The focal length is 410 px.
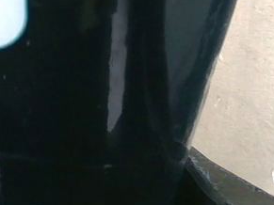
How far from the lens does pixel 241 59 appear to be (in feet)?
0.890

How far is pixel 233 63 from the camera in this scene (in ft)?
0.890

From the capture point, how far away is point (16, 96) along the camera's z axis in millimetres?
65

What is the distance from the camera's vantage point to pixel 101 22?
0.194 feet

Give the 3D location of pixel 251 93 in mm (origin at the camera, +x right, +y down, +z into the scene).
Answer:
(72, -6, 269)

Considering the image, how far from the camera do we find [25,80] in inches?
2.48

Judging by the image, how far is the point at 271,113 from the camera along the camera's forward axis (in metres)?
0.267

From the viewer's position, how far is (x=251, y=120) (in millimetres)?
268

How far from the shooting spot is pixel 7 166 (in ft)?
0.239

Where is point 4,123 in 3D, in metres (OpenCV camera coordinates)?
(-0.023, 0.004, 0.068)

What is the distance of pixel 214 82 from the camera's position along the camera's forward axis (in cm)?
27.2

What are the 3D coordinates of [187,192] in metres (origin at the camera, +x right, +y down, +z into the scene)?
(0.014, 0.025, 0.119)
